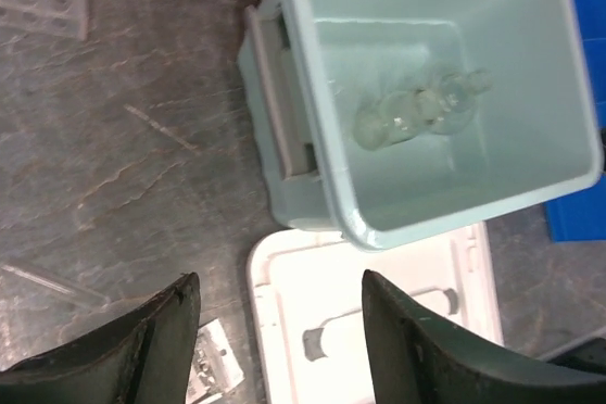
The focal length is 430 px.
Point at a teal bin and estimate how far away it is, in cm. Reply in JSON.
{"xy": [340, 35], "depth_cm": 40.6}
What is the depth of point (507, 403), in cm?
5.3
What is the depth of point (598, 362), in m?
0.581
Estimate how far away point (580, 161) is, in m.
0.380
